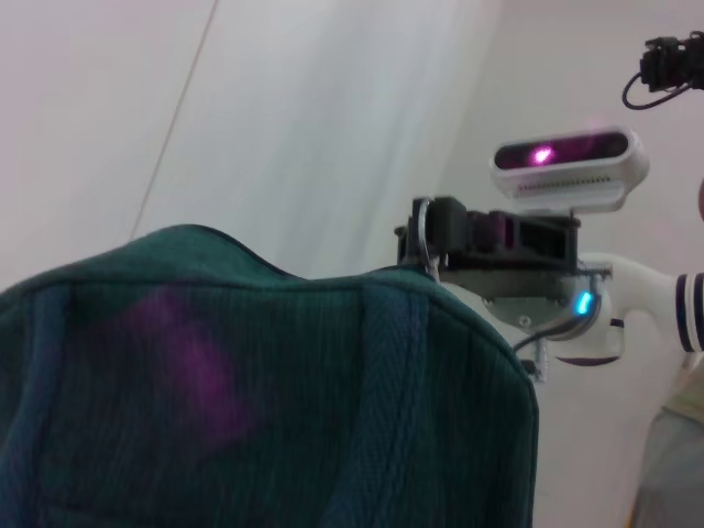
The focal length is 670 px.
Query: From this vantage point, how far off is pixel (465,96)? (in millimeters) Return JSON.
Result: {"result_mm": 1661}
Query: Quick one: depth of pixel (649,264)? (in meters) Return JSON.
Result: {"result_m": 1.638}
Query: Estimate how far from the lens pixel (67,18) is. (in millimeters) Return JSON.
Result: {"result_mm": 481}
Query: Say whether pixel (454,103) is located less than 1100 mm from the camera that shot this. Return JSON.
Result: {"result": false}
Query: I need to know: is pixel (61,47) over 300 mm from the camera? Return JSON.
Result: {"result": true}
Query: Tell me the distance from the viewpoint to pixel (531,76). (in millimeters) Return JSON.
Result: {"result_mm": 1704}
